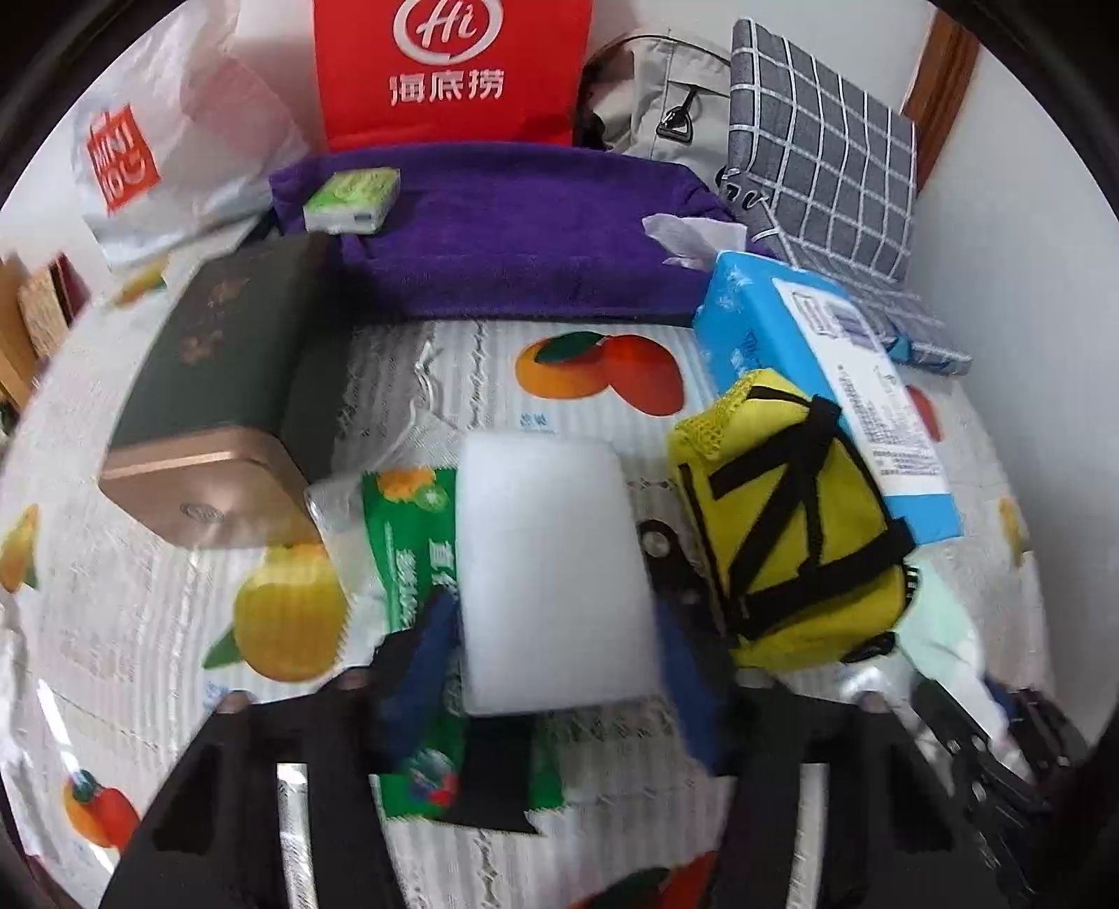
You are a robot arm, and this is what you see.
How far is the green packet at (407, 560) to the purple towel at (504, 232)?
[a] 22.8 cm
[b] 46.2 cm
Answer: a
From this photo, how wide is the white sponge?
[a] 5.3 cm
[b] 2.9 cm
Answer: a
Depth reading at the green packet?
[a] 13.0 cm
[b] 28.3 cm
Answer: a
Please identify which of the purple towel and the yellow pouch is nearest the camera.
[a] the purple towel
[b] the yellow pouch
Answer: b
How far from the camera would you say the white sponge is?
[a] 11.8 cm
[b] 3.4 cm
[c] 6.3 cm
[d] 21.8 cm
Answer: a
